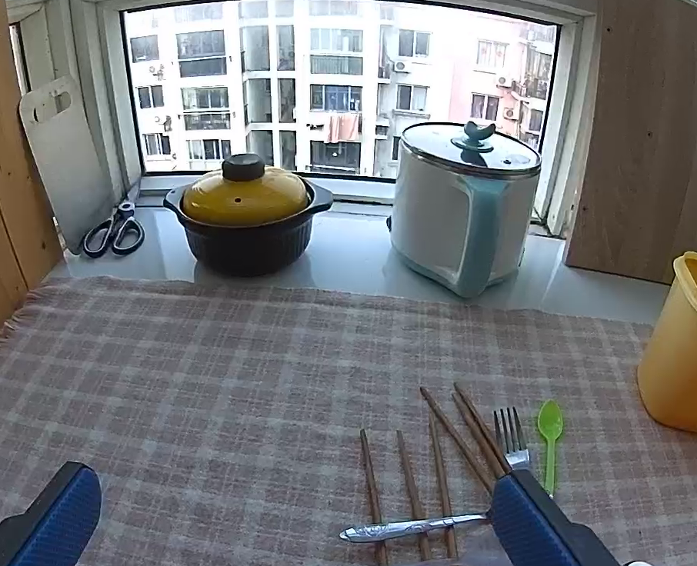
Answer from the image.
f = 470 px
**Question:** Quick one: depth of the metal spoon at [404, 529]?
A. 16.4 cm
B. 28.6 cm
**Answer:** B. 28.6 cm

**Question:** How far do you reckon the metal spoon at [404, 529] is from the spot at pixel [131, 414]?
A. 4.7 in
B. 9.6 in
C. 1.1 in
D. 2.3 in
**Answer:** B. 9.6 in

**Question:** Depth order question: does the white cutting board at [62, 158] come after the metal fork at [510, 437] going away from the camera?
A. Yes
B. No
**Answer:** A. Yes

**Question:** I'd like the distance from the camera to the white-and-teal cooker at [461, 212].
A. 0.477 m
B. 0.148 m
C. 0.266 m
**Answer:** A. 0.477 m

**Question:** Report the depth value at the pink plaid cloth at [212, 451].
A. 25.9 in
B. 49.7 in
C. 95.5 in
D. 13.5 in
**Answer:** D. 13.5 in

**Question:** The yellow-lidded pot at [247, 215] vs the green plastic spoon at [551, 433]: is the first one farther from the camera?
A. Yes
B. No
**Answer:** A. Yes

